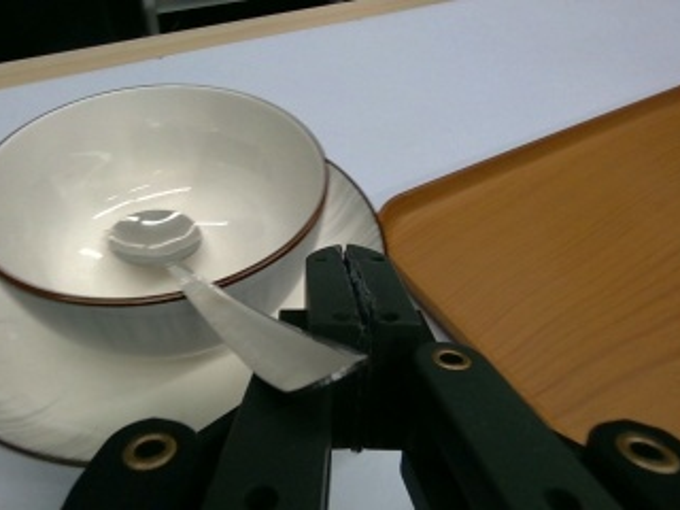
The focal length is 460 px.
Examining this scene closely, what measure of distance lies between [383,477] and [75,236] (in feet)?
0.482

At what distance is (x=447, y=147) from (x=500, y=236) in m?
0.089

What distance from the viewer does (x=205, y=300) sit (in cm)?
9.0

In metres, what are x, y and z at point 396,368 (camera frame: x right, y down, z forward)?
(0.009, 0.019, 0.080)

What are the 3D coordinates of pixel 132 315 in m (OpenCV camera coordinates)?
(-0.055, 0.016, 0.118)

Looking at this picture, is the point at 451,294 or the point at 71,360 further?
the point at 451,294

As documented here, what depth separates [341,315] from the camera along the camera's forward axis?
83 mm

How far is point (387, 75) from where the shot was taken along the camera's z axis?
380mm

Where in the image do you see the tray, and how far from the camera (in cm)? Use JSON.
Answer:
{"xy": [598, 264], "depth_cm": 24.5}

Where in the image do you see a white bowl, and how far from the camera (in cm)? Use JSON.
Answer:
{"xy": [66, 177], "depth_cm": 17.1}

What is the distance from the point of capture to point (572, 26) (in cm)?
48.5

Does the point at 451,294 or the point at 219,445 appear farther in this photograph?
the point at 451,294

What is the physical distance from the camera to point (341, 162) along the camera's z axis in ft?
0.964

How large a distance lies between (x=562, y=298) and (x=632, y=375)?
4.3 cm

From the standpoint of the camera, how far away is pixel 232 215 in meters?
0.197

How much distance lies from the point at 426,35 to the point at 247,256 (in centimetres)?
35.1

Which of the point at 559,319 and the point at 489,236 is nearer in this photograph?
the point at 559,319

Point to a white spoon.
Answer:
(258, 338)

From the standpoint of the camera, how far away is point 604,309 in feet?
0.736

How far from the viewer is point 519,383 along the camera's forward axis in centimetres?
19.1
